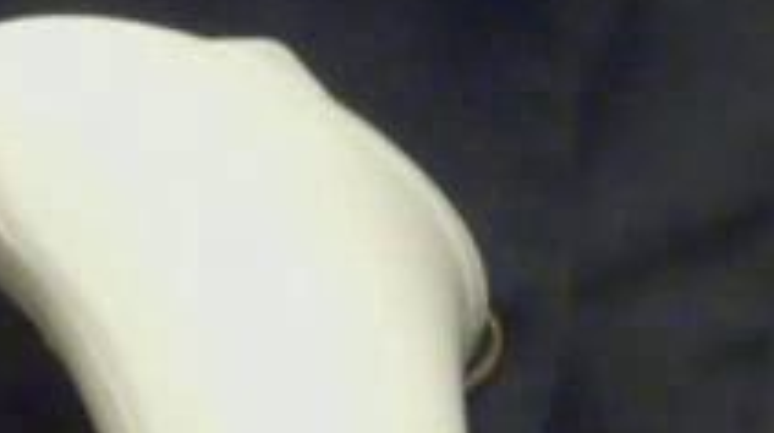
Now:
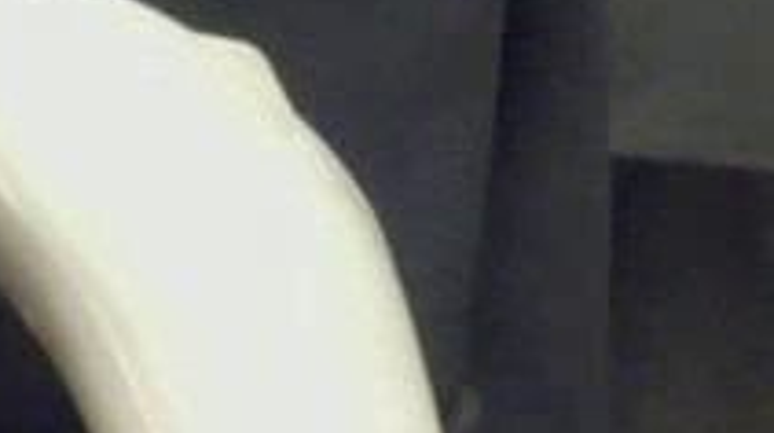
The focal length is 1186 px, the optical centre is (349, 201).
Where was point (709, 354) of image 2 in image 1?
out of view
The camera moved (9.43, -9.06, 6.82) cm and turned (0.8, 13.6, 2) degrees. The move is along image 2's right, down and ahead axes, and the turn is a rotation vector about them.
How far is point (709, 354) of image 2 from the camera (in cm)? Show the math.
Match in image 1: out of view, so can't triangulate
Depth ≈ 52.0 cm
